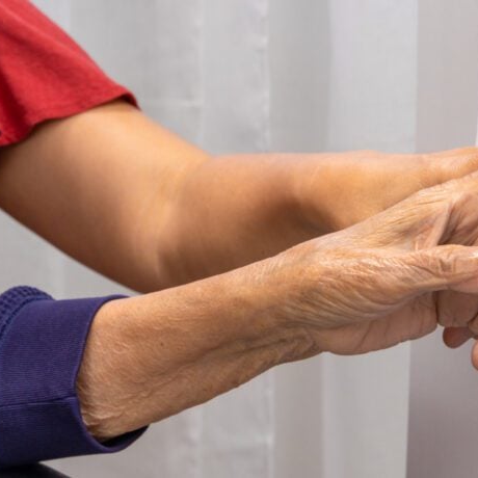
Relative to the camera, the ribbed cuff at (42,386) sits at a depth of 80.9 centimetres.
